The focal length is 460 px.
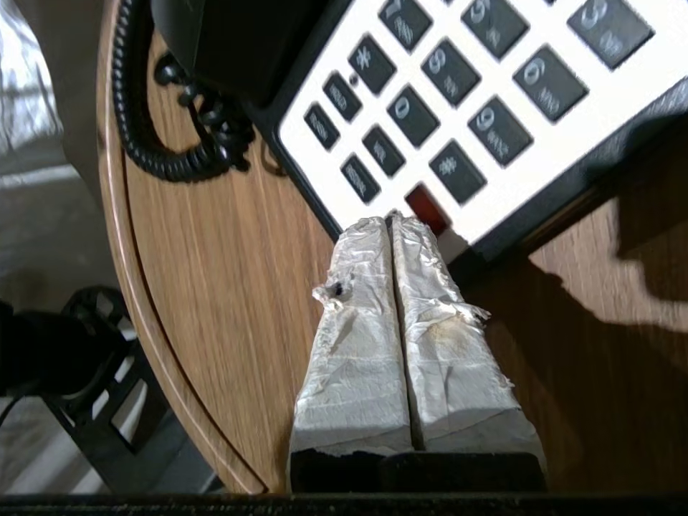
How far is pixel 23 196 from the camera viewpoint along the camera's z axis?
0.459m

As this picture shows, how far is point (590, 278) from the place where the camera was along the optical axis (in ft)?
0.471

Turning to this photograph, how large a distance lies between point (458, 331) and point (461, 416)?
0.060 feet

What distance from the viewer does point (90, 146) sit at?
477 millimetres

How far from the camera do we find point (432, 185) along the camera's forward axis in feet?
0.419

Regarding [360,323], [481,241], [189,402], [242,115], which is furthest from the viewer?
[189,402]

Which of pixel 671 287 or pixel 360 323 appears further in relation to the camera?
pixel 671 287

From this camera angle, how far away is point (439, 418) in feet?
0.234

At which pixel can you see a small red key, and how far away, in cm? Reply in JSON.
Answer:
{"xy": [424, 208], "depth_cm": 13.0}

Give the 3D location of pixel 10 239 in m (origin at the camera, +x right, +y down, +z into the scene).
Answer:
(-0.358, -0.019, 0.490)

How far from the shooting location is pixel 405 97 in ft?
0.412

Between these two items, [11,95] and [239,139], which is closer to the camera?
[239,139]

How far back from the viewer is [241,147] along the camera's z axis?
0.579 feet

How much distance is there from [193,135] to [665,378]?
8.76 inches

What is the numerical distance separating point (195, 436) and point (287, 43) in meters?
0.216

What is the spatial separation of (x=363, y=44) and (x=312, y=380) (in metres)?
0.098

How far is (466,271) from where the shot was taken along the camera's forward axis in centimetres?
12.6

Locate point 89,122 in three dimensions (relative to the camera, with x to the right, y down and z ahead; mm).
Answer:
(-258, -136, 465)
